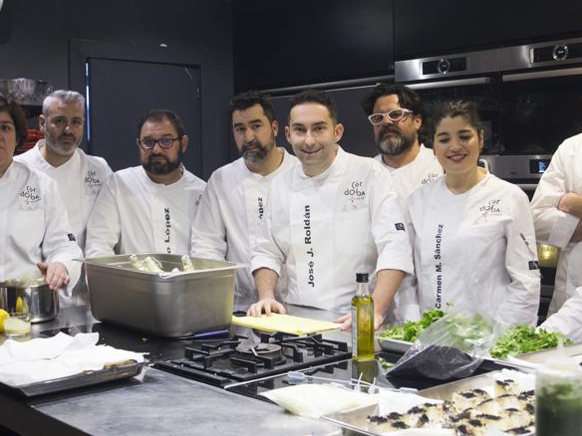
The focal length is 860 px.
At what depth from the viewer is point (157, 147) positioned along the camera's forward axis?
4005mm

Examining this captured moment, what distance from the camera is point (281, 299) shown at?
3.67 meters

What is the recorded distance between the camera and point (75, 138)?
14.1 ft

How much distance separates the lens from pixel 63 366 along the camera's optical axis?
205cm

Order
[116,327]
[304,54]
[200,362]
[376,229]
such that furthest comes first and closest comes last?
[304,54] → [376,229] → [116,327] → [200,362]

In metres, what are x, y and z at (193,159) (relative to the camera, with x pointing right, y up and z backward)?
(-0.72, 0.43, -6.33)

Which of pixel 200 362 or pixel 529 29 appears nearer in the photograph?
pixel 200 362

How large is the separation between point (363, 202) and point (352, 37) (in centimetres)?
227

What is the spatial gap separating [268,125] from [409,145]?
27.0 inches

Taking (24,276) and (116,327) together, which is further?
(24,276)

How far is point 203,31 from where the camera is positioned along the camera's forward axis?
6335mm

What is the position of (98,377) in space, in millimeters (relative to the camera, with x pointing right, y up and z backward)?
(-456, -378, -2004)

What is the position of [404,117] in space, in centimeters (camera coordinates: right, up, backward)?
(52, 46, -402)

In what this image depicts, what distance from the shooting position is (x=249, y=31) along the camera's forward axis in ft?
20.6

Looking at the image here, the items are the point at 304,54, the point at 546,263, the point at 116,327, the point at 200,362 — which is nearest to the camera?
the point at 200,362

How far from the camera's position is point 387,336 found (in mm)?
2334

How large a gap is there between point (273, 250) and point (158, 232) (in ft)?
2.45

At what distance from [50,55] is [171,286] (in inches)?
142

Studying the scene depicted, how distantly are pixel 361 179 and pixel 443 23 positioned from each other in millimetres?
1777

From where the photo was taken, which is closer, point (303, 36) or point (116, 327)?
point (116, 327)

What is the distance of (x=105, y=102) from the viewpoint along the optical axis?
230 inches

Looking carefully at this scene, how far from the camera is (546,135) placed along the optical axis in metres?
4.43

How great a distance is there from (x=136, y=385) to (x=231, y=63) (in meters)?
4.72
